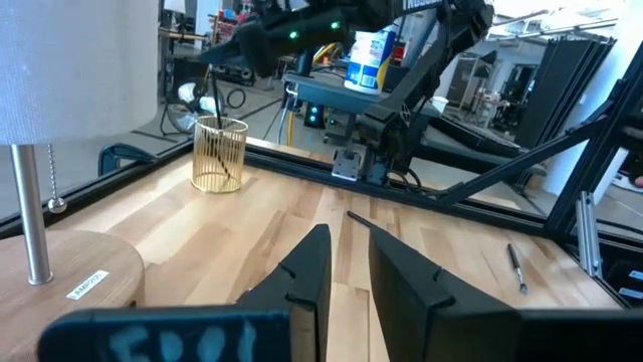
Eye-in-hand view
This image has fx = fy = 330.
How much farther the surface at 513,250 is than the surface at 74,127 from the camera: 363 mm.
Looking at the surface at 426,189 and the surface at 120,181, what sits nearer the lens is the surface at 120,181.
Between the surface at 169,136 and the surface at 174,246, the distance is 2939 mm.
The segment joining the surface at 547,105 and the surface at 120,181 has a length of 3951 mm.
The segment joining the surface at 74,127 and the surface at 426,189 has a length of 600 mm.
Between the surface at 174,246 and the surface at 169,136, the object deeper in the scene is the surface at 169,136.
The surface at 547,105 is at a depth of 3326 mm.
